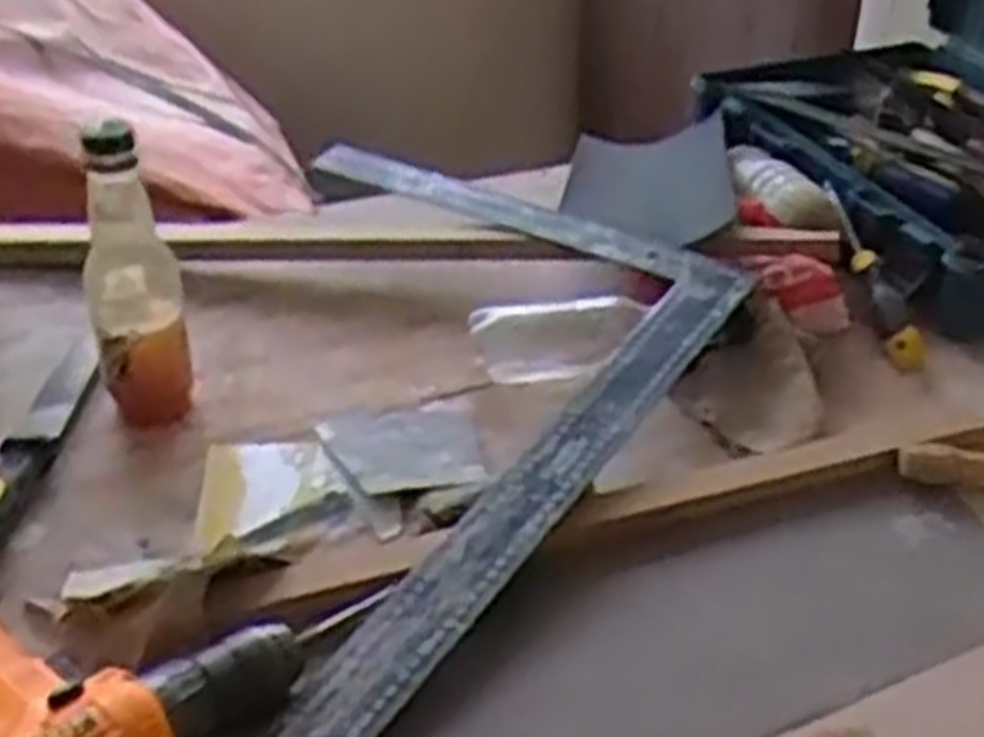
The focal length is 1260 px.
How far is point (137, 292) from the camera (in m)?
0.766
